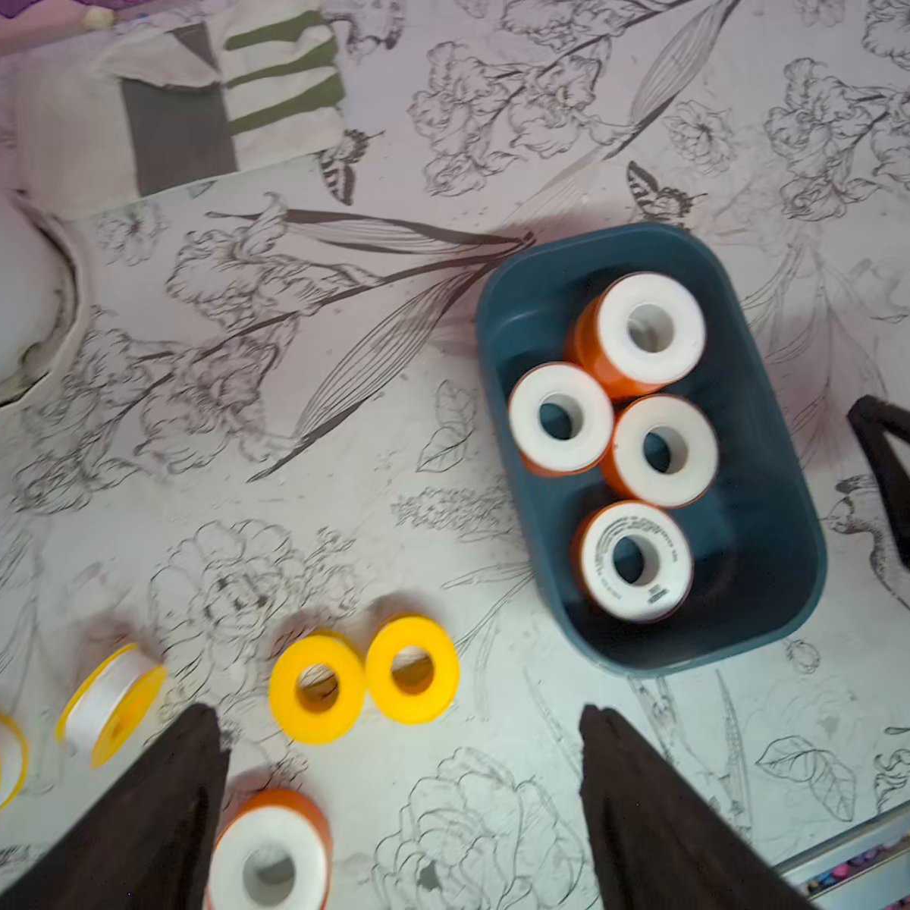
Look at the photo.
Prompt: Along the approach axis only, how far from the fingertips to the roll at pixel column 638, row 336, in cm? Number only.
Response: 27.0

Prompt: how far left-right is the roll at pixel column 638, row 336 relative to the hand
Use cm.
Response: 15.4 to the right

